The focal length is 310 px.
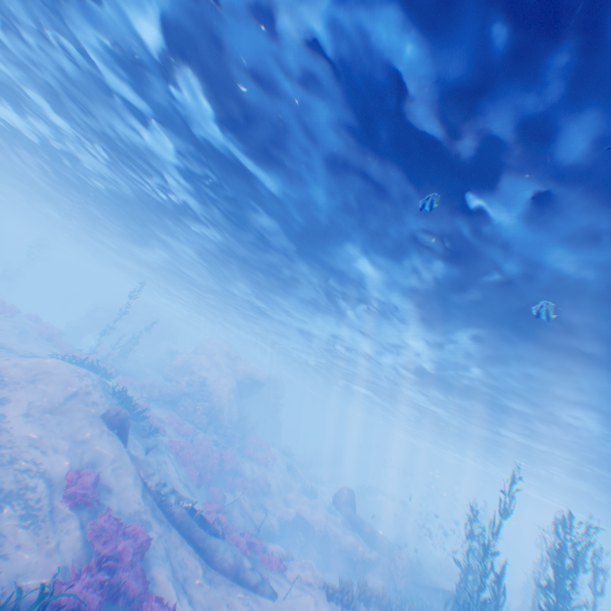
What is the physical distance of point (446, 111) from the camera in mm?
6199

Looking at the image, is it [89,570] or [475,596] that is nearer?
[89,570]

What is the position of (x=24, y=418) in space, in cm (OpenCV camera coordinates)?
(-1055, 425, 1147)

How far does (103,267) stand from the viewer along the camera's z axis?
58.8 meters

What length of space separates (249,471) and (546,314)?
2452cm

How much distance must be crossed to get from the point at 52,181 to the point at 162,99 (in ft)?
71.0

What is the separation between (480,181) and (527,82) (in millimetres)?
2156

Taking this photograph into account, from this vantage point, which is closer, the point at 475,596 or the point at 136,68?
the point at 136,68

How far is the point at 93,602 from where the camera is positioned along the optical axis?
714 cm

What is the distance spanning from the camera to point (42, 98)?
13797 millimetres

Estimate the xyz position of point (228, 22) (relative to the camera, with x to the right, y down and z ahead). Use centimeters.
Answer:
(-171, -629, 679)

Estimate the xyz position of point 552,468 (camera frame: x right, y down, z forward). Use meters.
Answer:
(20.90, 13.79, 25.88)

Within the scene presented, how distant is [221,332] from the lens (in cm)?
5638

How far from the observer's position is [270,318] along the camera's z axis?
93.8ft

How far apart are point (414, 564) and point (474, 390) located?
13.9 m

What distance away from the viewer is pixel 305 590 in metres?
13.3

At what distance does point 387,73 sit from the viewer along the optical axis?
6125 millimetres

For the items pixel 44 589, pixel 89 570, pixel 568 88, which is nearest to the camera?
pixel 568 88

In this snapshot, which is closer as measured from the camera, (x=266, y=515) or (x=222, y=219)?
(x=222, y=219)

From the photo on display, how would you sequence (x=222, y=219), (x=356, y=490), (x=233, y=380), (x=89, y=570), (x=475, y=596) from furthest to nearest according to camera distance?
(x=356, y=490), (x=233, y=380), (x=222, y=219), (x=475, y=596), (x=89, y=570)

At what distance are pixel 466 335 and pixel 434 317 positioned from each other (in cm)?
163

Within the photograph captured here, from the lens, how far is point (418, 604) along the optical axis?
55.6ft

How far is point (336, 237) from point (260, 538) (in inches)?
592
